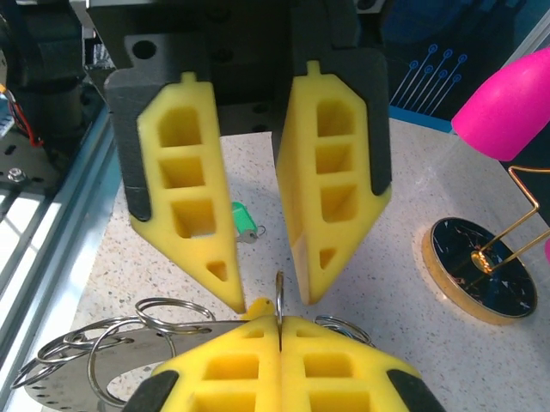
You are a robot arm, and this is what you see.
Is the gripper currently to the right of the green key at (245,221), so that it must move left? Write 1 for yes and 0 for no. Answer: 1
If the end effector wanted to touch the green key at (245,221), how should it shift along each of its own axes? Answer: 1.5 inches to the left, 4.3 inches down and 10.6 inches forward
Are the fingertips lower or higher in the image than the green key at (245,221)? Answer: lower
